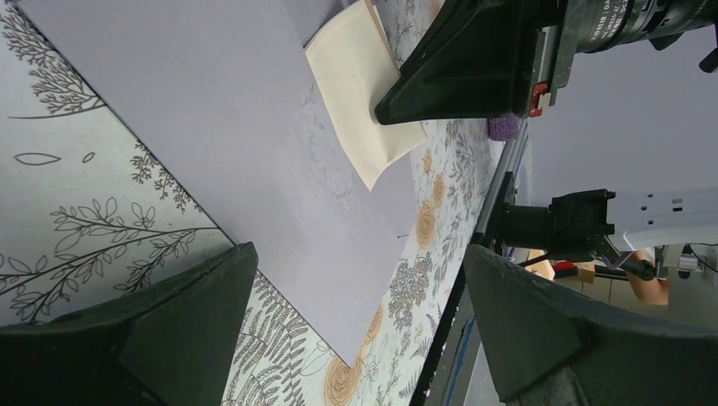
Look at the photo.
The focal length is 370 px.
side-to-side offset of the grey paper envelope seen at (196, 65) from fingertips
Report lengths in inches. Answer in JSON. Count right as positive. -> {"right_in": -2.2}
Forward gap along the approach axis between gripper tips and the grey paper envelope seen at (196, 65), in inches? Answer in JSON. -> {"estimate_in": 1.6}
